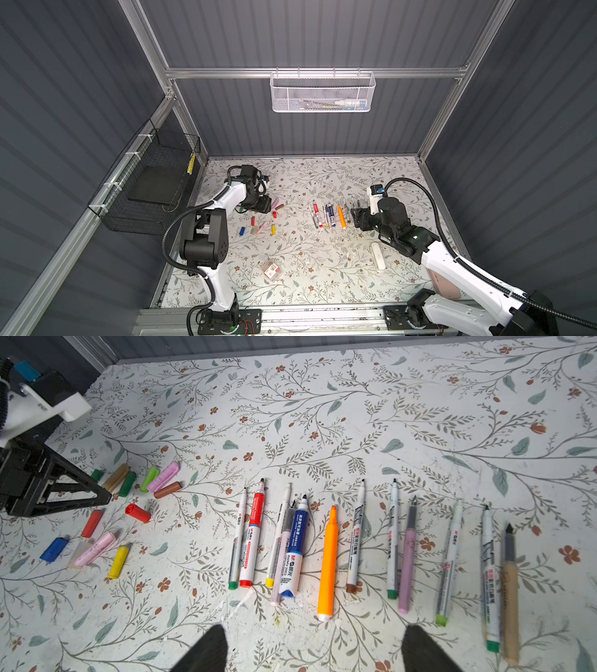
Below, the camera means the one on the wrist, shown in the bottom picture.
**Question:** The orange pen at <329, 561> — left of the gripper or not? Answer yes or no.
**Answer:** no

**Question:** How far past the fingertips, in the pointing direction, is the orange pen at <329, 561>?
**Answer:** roughly 15.3 centimetres

